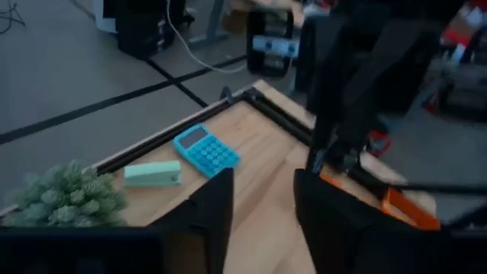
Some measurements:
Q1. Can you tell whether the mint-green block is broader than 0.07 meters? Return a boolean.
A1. false

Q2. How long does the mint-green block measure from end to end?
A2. approx. 0.110 meters

